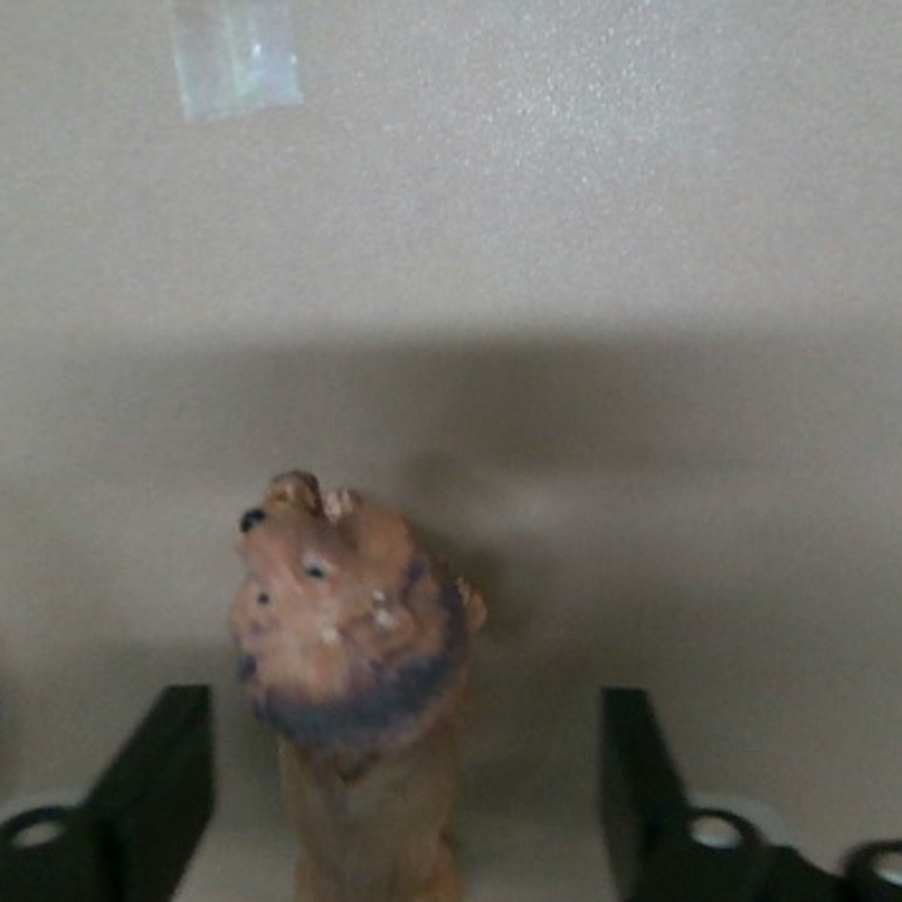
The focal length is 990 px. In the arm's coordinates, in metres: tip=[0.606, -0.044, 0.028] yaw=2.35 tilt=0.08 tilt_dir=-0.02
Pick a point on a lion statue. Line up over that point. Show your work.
Lion statue: pixel (353, 720)
Where the gripper would land: (404, 734)
Gap right in the image: about -0.003 m
Gap up in the image: about 0.018 m
Image right, in the arm's axes = (cos(yaw), sin(yaw)) = (cos(2.35), sin(2.35)) = (-0.703, 0.711)
Image up, in the arm's axes = (-sin(yaw), cos(yaw)) = (-0.711, -0.703)
Move = gap right * image right + gap up * image up = -0.003 * (-0.703, 0.711) + 0.018 * (-0.711, -0.703) = (-0.011, -0.015) m
Target = tip + move = (0.606, -0.044) + (-0.011, -0.015) = (0.595, -0.059) m
Distance to move = sqrt((-0.011)^2 + (-0.015)^2) = 0.019 m
Lined up to begin with (within 0.02 m)? 0.019 < 0.02, so yes
